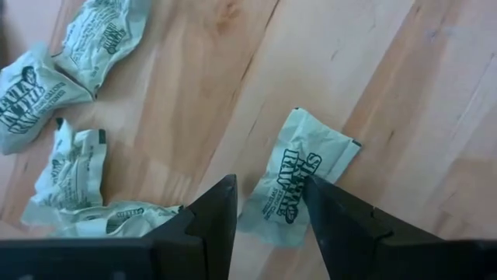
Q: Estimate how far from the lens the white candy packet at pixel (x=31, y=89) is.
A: 104 mm
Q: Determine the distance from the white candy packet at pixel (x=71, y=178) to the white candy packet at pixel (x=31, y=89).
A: 41 mm
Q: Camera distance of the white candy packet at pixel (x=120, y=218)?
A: 112 mm
